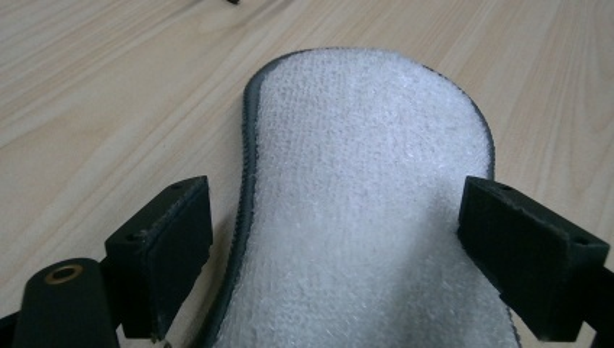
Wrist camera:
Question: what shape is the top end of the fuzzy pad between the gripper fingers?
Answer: rounded, with curved corners

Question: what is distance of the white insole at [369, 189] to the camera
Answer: Around 9.9 cm.

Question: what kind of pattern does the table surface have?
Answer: wood grain streaks

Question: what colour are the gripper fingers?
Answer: The gripper fingers are black.

